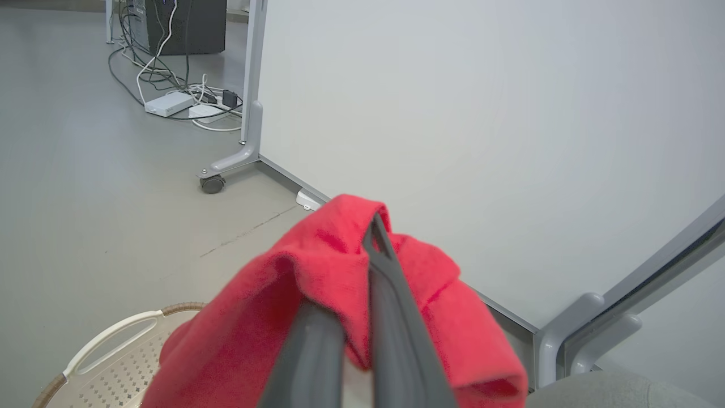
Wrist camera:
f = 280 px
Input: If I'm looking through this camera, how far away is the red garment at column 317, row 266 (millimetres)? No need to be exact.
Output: 67 mm
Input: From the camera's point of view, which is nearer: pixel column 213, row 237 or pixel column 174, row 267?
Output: pixel column 174, row 267
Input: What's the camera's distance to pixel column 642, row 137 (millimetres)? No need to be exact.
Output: 424 mm
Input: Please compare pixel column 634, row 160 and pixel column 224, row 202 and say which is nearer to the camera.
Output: pixel column 634, row 160
